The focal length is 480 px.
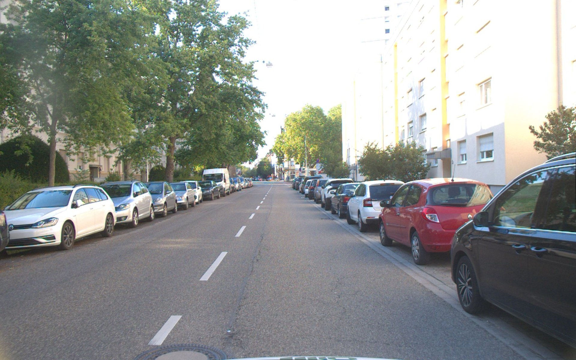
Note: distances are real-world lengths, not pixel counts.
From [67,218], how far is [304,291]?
6.85 m

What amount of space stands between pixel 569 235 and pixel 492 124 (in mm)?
22337

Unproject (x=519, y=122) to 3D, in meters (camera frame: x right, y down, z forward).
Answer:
(10.76, -2.46, 22.95)

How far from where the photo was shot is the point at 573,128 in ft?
59.3

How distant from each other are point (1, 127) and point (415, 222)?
17.5 meters

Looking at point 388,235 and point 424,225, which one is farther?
point 388,235

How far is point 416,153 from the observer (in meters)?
37.3

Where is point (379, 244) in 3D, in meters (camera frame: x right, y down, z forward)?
(2.11, 1.57, 11.83)

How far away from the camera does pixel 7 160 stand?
2499 centimetres

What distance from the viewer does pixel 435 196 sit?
28.5 feet

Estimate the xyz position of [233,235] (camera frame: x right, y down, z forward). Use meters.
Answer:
(-1.71, 1.61, 14.11)

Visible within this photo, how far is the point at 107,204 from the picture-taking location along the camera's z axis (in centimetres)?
1380

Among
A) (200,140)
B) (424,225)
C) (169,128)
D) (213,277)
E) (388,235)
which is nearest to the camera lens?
(213,277)

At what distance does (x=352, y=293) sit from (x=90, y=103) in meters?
17.3

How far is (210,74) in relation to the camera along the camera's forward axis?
4490cm

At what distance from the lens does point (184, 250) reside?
443 inches

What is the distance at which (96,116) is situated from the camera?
2090cm

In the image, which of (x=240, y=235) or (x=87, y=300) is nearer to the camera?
(x=87, y=300)

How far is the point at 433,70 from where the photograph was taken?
1436 inches

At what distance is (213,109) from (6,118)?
28501 mm

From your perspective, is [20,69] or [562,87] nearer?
[20,69]

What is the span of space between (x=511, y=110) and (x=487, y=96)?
128 inches

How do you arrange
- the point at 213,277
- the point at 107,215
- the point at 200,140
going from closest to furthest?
the point at 213,277, the point at 107,215, the point at 200,140
